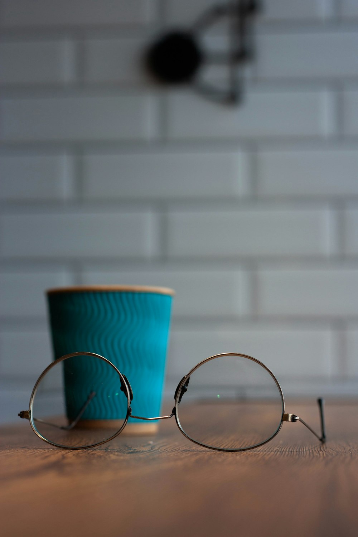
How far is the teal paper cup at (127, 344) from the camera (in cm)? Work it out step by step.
Edge pixels: (135, 286), (135, 415)
Actual size ≈ 11.5 cm
Apparent size = 415 - 286 = 129 px
Focal length ≈ 490 px
Distance = focal length · actual size / apparent size = 490 · 11.5 / 129 = 43.7 cm
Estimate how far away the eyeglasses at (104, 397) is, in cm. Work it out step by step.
Edge pixels: (17, 414), (324, 418)
Actual size ≈ 25.4 cm
Apparent size = √((324 - 17)² + (418 - 414)²) = 307 px
Distance = focal length · actual size / apparent size = 490 · 25.4 / 307 = 40.5 cm
